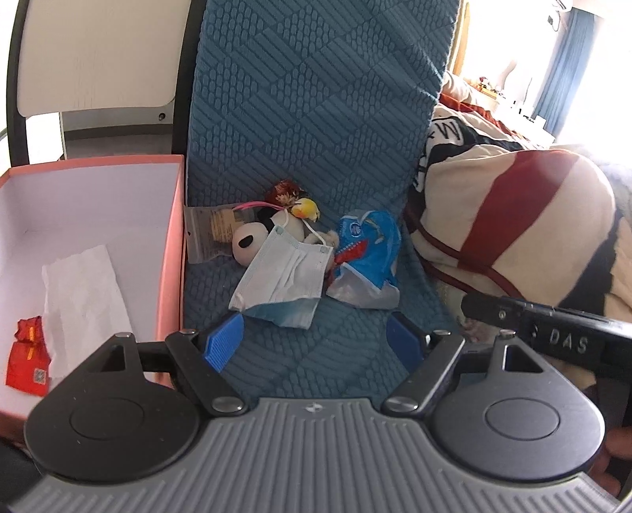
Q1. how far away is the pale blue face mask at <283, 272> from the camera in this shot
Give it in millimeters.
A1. 378 mm

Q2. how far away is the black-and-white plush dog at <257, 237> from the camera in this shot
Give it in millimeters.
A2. 371 mm

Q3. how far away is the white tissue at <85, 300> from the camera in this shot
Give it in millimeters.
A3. 271 mm

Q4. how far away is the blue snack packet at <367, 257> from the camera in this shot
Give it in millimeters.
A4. 393 mm

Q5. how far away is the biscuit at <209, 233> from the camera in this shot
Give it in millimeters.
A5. 398 mm

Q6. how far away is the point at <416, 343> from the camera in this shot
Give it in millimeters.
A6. 107 mm

